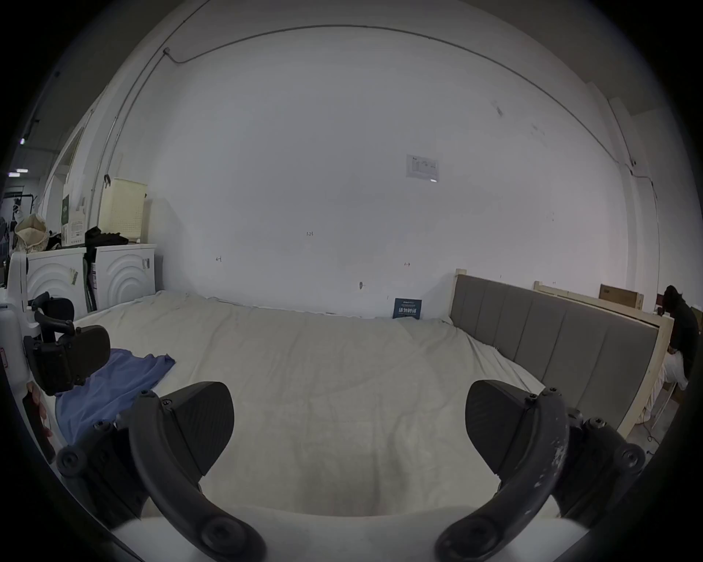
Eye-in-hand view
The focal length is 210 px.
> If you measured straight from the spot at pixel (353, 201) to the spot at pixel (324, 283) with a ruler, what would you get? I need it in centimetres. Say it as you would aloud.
Fifty-three centimetres
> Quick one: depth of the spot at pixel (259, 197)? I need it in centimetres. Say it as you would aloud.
One hundred seventeen centimetres
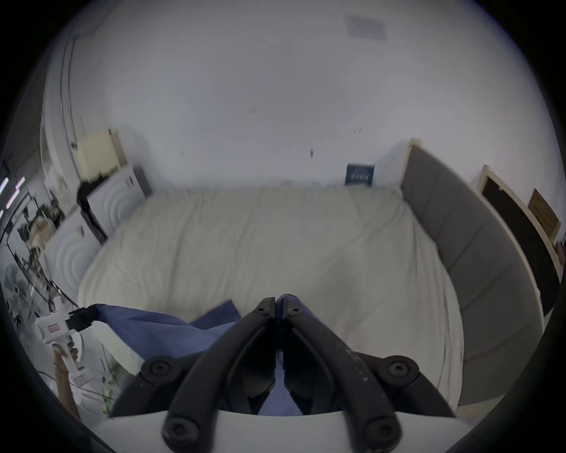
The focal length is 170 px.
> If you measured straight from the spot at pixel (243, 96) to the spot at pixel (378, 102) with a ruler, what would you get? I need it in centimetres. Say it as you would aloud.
Seventy-five centimetres
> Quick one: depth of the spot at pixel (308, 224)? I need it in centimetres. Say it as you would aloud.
Seventy centimetres
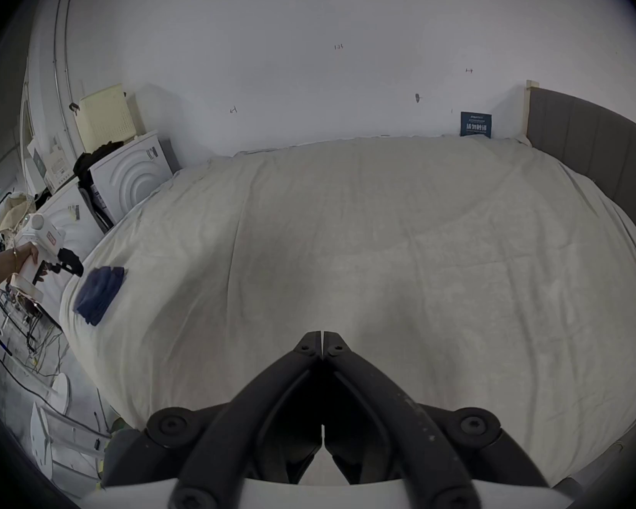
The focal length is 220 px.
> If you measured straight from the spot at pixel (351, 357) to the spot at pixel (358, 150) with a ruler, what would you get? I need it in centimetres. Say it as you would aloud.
Seventy-seven centimetres
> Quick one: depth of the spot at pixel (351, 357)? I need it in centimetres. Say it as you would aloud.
Eight centimetres
